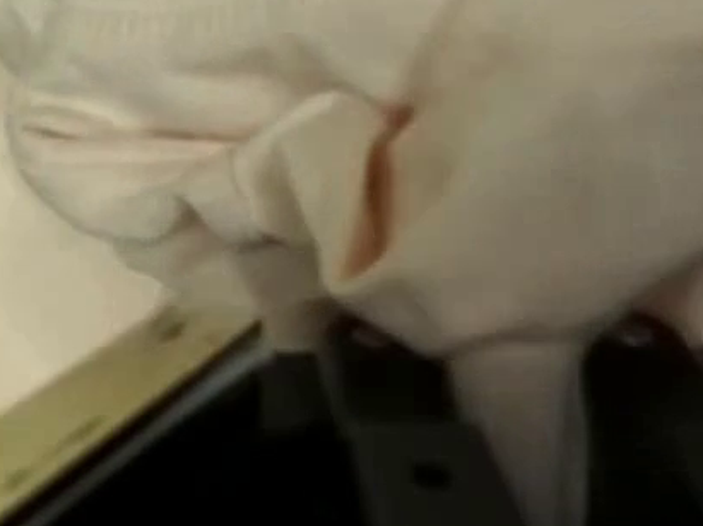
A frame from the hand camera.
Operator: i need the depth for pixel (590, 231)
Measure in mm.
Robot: 127 mm
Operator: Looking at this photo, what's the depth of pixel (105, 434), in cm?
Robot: 10.8 cm
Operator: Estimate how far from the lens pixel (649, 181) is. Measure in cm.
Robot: 12.6 cm
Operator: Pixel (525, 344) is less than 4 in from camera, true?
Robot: No
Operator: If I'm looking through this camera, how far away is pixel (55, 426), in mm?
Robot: 110 mm
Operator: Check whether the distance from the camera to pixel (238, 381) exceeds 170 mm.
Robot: No
